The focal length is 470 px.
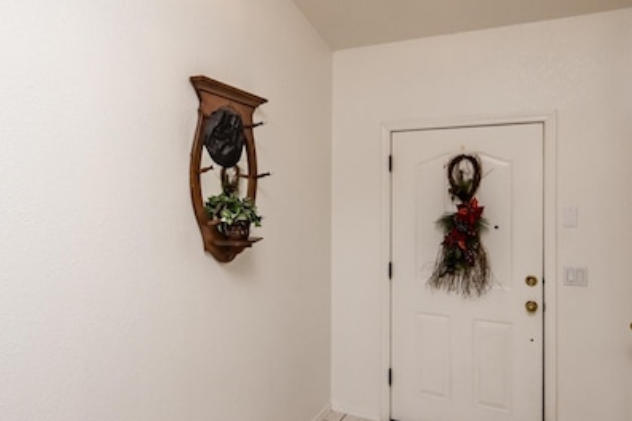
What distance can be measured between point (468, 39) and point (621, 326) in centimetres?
189

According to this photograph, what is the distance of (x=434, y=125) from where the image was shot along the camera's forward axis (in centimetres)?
322

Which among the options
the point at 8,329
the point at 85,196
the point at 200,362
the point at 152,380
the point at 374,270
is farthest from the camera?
the point at 374,270

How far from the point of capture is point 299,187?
9.50ft

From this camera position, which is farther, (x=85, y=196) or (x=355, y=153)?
(x=355, y=153)

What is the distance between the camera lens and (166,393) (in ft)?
5.44

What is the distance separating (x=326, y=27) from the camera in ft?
10.2

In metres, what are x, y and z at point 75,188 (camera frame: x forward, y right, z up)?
(1.28, -0.70, 0.06)

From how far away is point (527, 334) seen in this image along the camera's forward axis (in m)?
3.05

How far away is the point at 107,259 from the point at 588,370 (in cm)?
278

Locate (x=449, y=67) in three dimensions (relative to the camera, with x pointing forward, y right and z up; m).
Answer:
(3.23, 0.82, 0.91)

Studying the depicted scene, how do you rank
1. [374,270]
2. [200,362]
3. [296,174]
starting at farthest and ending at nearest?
[374,270]
[296,174]
[200,362]

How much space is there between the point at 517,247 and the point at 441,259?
0.43 meters

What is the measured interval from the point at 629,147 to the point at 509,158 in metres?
0.57

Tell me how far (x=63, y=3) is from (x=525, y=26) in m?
2.74

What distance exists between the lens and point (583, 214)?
9.77 ft

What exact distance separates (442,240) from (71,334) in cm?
245

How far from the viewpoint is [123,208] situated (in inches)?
57.7

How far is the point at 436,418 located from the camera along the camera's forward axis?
10.5 ft

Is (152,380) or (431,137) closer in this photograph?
(152,380)

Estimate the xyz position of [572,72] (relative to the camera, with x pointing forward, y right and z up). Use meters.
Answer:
(3.01, 1.44, 0.79)

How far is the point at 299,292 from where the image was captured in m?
2.89

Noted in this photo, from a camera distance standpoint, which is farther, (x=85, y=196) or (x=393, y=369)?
(x=393, y=369)
